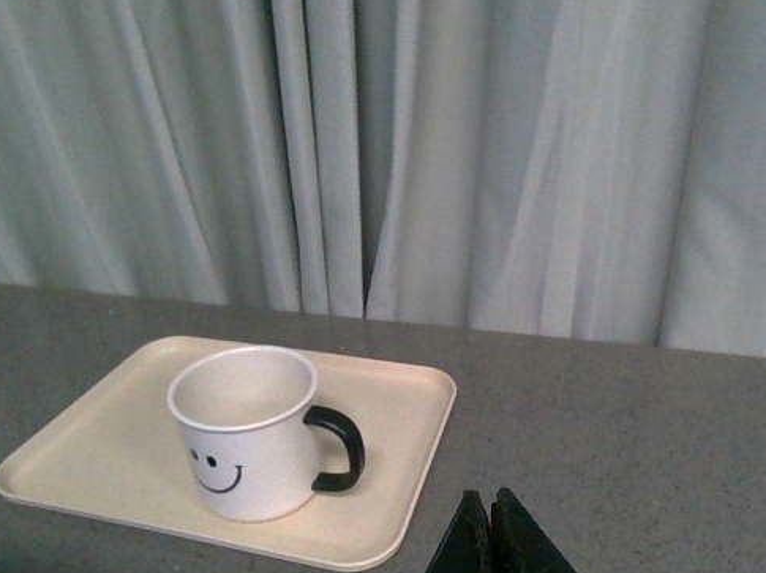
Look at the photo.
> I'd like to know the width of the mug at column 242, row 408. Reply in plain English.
The mug at column 242, row 408 measures 8.8 centimetres across.
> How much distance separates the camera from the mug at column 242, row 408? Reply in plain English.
In camera coordinates, the mug at column 242, row 408 has a depth of 45.2 centimetres.
